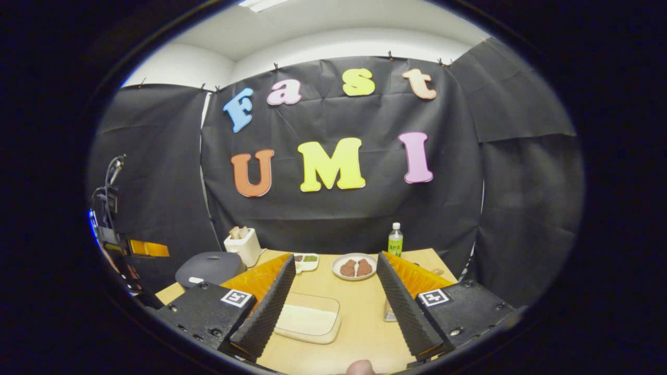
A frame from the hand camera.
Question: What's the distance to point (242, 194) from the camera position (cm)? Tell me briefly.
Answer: 94.9 cm.

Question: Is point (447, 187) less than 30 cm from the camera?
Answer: No

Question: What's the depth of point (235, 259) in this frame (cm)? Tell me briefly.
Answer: Approximately 43.4 cm.

